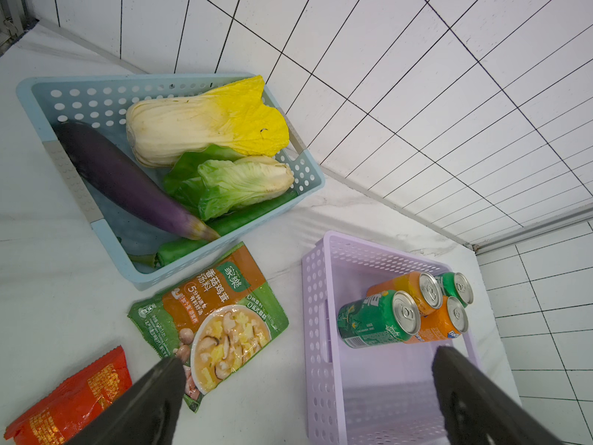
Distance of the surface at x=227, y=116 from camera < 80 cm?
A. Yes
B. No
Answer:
A
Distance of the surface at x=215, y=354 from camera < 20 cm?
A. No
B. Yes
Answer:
A
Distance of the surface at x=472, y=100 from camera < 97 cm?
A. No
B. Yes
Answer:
B
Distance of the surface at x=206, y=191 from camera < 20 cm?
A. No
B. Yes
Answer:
A
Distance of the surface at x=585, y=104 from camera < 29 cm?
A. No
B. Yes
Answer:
A
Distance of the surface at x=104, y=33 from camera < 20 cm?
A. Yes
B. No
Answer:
B
